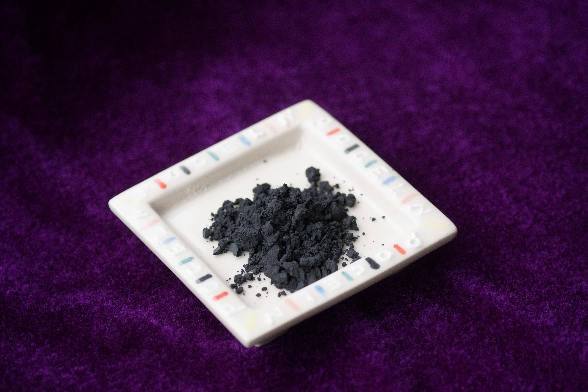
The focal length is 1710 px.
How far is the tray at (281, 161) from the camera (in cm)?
54.6
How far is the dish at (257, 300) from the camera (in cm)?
54.6
